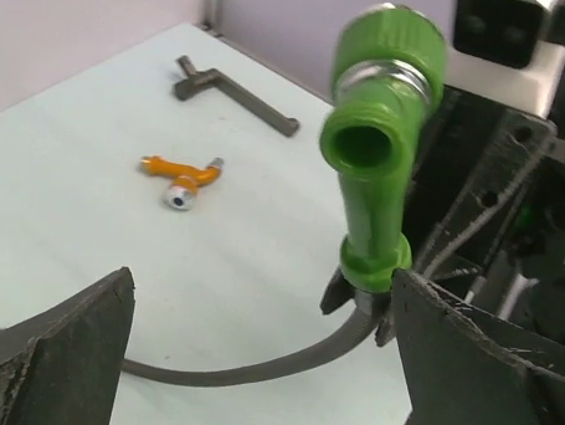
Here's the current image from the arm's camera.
When pixel (0, 219) and pixel (383, 185) are compared by camera distance, the farther is pixel (0, 219).
When pixel (393, 327) and pixel (455, 303) are compared by camera distance, the farther is pixel (393, 327).
When pixel (170, 280) and pixel (358, 209) are compared by camera distance, the farther is pixel (170, 280).
